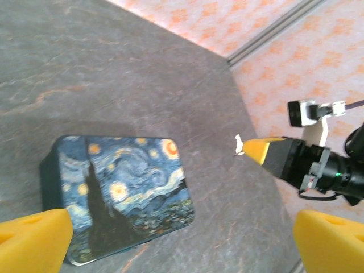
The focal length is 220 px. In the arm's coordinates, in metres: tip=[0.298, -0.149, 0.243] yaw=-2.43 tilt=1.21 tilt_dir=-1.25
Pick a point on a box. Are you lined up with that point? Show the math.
Box: pixel (120, 188)
Going straight down, the gripper lands at: (30, 259)
Gap right in the image ≈ 0.051 m
Gap up in the image ≈ 0.070 m
Image right, in the arm's axes = (cos(yaw), sin(yaw)) = (cos(-2.43), sin(-2.43)) = (-0.757, -0.653)
Image up, in the arm's axes = (-sin(yaw), cos(yaw)) = (0.653, -0.757)
Move = gap right · image right + gap up · image up = 0.051 · (-0.757, -0.653) + 0.070 · (0.653, -0.757) = (0.007, -0.086) m
Target = tip + move = (0.298, -0.149) + (0.007, -0.086) = (0.305, -0.235) m
Distance to move = √(0.007² + (-0.086)²) = 0.086 m
Lined up (within 0.02 m)? 0.086 ≥ 0.02, so no
